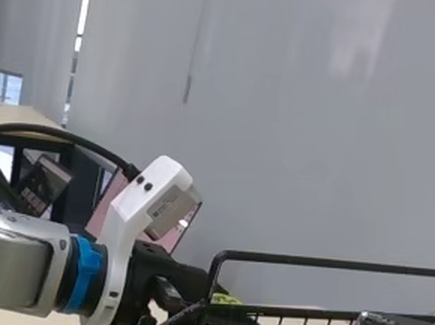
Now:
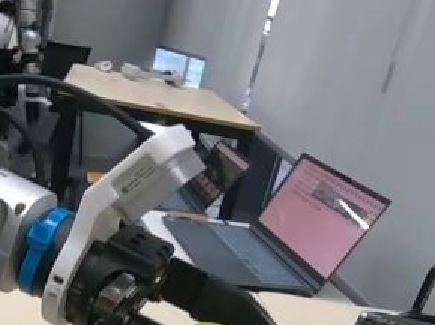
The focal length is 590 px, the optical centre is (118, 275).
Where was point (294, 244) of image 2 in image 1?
hidden
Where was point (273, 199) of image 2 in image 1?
[97, 209]
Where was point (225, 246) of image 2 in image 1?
hidden
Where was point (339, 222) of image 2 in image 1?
hidden
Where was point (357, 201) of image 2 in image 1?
hidden
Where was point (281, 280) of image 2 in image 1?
hidden
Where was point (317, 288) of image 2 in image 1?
hidden
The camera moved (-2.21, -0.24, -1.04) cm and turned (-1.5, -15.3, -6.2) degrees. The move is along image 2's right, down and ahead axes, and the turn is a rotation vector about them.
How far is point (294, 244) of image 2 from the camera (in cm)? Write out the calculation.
In image 1: hidden, so can't triangulate
Depth by eye: about 119.5 cm
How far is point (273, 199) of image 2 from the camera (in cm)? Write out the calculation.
In image 1: (97, 209)
Lens distortion: small
Without the rotation = (97, 209) rotated by (1.5, 15.3, 6.2) degrees = (265, 198)
Shift in x = 265 - 273 = -8 px, too small to triangulate
Depth by eye: about 131.8 cm
